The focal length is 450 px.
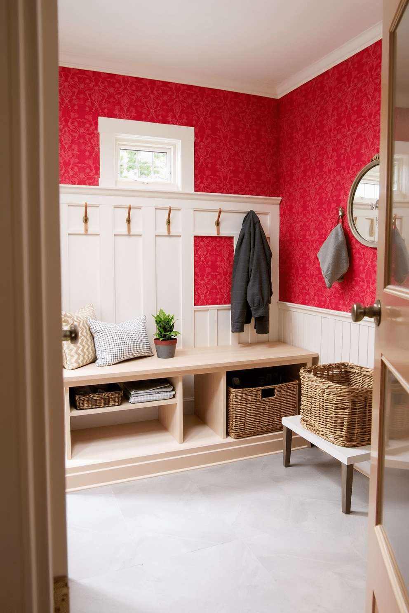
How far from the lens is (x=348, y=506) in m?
2.20

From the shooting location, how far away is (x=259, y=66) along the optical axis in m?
3.05

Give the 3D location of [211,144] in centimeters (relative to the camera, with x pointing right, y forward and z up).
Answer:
(5, 327, 119)

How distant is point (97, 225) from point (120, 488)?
1652 mm

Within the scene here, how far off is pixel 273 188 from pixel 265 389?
1.59 metres

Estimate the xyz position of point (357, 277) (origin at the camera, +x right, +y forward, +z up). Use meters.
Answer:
(0.94, 2.74, 0.18)

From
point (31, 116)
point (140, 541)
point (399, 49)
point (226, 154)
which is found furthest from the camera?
point (226, 154)

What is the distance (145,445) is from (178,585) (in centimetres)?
106

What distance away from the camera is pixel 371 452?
3.96ft

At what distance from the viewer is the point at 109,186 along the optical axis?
2.99m

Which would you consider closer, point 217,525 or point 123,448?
point 217,525

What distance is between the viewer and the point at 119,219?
305cm

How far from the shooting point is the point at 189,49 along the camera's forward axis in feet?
9.21

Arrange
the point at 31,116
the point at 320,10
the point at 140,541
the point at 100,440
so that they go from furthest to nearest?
the point at 100,440
the point at 320,10
the point at 140,541
the point at 31,116

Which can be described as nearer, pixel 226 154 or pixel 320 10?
pixel 320 10

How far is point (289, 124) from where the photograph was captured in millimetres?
3350

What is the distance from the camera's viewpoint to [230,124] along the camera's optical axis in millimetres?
3312

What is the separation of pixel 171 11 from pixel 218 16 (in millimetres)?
256

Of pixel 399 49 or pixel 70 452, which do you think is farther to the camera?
pixel 70 452

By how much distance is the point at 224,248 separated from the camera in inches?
132

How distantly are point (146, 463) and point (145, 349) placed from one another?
0.69 metres

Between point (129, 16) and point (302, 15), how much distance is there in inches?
37.0

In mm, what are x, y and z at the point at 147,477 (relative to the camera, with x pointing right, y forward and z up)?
(-332, 2600, -994)
